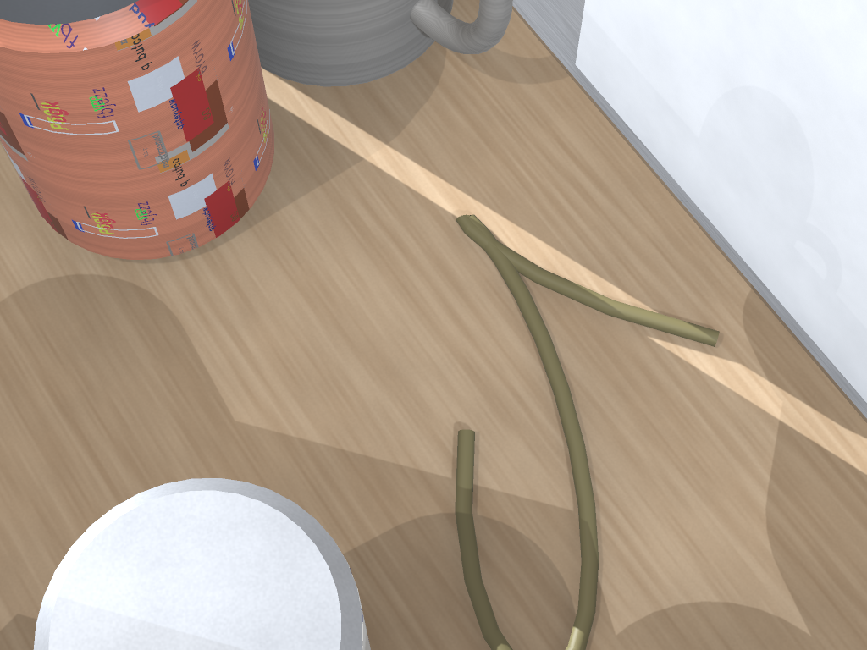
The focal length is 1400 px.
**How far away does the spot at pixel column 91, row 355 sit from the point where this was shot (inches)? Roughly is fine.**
17 inches or so.

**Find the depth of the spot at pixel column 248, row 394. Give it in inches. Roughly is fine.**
Maybe 17 inches.

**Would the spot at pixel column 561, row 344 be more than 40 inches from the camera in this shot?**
no

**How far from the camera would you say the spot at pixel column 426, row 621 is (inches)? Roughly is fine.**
Around 16 inches.

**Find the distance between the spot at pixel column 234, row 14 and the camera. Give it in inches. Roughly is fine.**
Its depth is about 15 inches.

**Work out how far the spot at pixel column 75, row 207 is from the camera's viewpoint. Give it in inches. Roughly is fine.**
I'd say 16 inches.

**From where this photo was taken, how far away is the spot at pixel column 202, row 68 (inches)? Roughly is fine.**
The depth is 15 inches.

